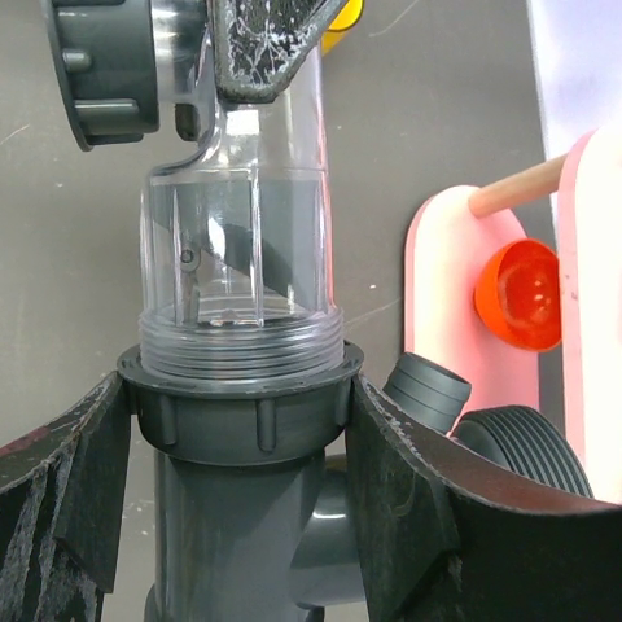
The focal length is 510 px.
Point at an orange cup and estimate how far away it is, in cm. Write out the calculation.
Location: (517, 288)
Edge pixels: (514, 242), (519, 347)
Size in pixels = √((519 − 514)² + (347 − 242)²) = 105 px
True size ≈ 10.3 cm
Depth = focal length × true size / size in pixels = 510 × 10.3 / 105 = 50.0 cm
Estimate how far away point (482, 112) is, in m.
0.624
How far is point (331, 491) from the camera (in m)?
0.140
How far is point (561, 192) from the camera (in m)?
0.379
